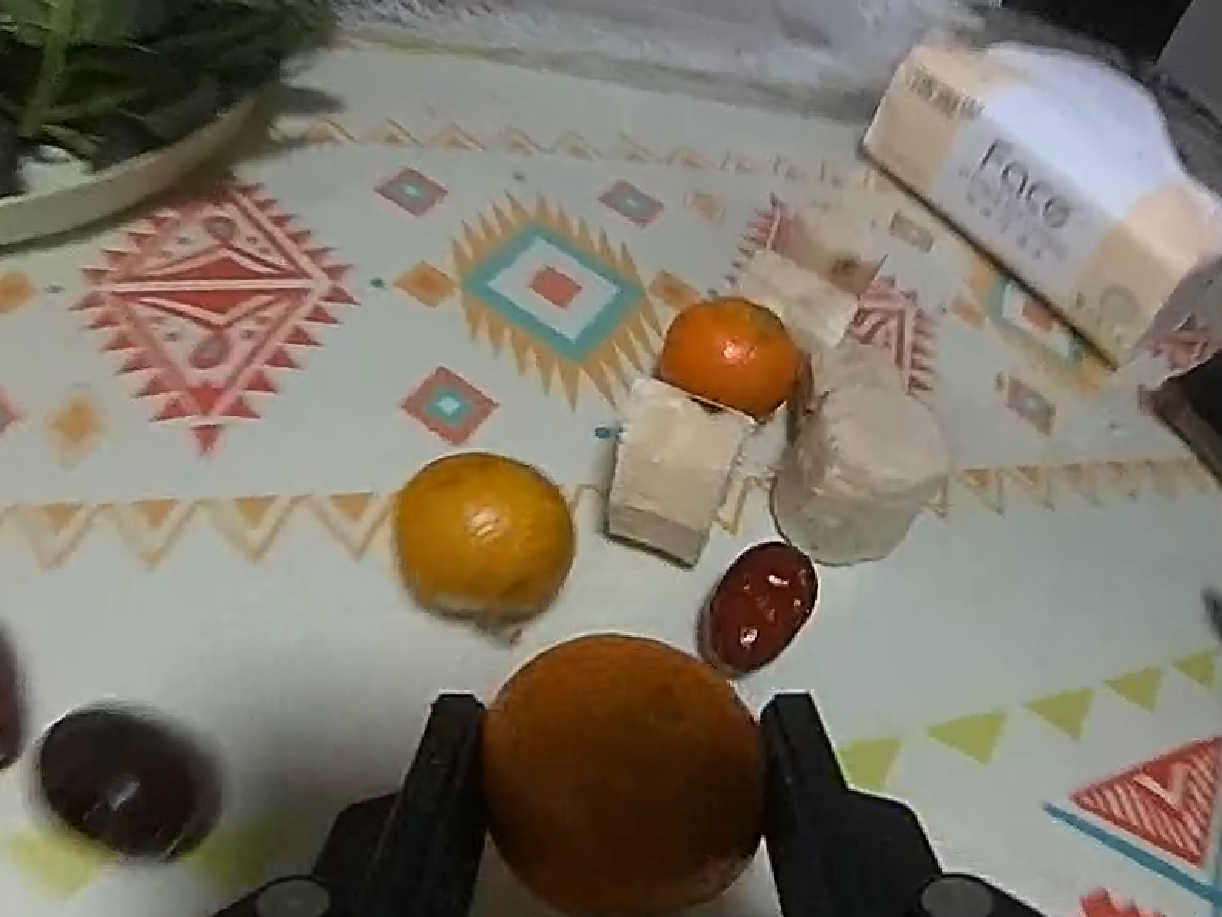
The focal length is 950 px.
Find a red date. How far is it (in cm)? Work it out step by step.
Location: (766, 595)
Edges: (720, 581), (795, 634)
Size in pixels = sqrt((795 - 720)**2 + (634 - 581)**2) = 92 px
Actual size ~ 1.9 cm
Depth = focal length * actual size / size in pixels = 950 * 1.9 / 92 = 19.6 cm
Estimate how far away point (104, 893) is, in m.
0.130
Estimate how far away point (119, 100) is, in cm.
21.3
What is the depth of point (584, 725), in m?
0.107
